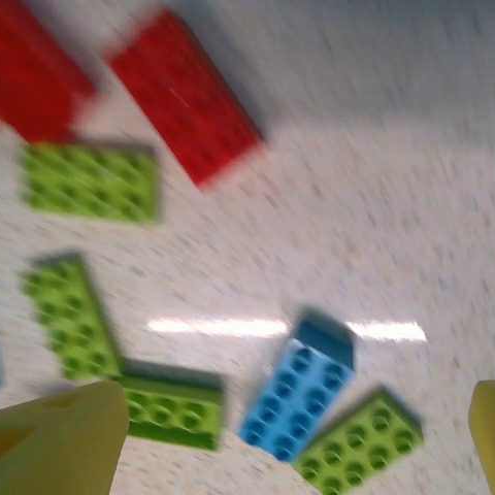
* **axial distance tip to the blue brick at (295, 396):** 6.9 centimeters
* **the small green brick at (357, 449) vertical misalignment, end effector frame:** down by 10.4 centimeters
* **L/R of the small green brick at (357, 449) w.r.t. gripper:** right
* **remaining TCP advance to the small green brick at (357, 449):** 6.8 centimeters
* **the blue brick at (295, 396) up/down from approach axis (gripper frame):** down by 7.0 centimeters
